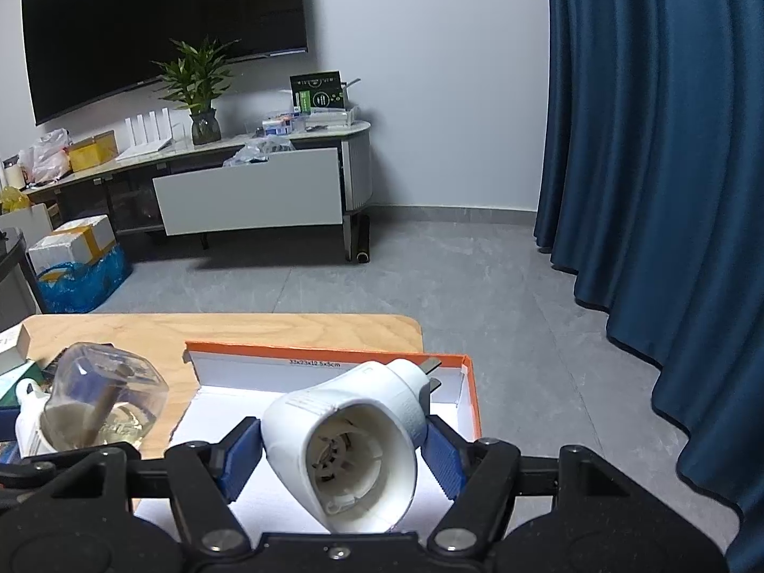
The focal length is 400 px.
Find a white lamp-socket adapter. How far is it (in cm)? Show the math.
Pixel: (353, 446)
Opposite edges: (260, 425), (416, 456)
Size in pixels = √((416 − 260)² + (456 − 425)²) = 159 px
True size ≈ 4.8 cm
Distance = focal length × true size / size in pixels = 400 × 4.8 / 159 = 12.1 cm
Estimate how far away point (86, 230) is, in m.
1.225
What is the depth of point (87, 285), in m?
1.243
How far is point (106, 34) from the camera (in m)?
1.144
